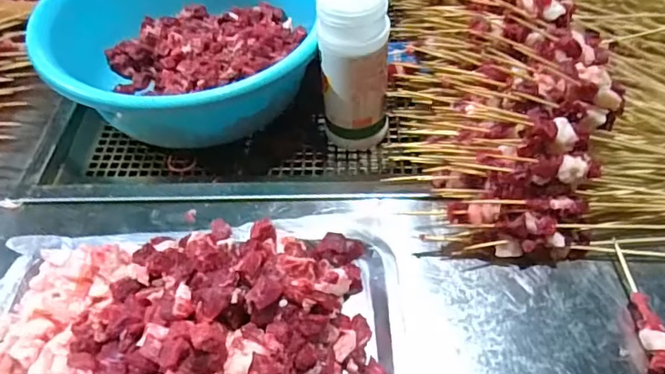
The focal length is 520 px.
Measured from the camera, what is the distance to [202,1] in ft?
2.132

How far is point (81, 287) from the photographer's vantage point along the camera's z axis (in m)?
0.396

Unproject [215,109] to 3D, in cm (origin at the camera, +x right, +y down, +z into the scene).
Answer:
(-11.0, -7.3, 49.2)

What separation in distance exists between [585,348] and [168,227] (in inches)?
13.77

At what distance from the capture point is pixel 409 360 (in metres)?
0.362

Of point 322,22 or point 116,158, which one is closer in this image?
point 322,22

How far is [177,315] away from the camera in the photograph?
0.324m

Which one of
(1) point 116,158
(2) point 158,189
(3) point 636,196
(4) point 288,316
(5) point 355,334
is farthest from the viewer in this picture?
(1) point 116,158

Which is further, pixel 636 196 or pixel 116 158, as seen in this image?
pixel 116 158

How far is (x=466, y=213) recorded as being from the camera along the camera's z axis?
0.407 m

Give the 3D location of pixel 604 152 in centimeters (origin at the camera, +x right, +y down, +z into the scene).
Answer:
(22.8, -2.9, 43.5)

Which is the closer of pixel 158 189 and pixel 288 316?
pixel 288 316

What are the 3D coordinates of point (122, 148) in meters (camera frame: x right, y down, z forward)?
(-0.221, -0.040, 0.551)

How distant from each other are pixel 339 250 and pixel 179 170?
0.660ft

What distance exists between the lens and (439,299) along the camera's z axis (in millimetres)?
398

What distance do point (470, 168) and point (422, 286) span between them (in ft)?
0.349

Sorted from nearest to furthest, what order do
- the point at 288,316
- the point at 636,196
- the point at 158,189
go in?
the point at 288,316, the point at 636,196, the point at 158,189

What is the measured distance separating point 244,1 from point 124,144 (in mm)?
237

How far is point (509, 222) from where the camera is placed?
403 mm

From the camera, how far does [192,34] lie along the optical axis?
23.64 inches

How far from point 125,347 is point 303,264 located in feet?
0.413

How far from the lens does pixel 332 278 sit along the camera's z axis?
14.41 inches

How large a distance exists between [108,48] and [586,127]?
0.512 metres
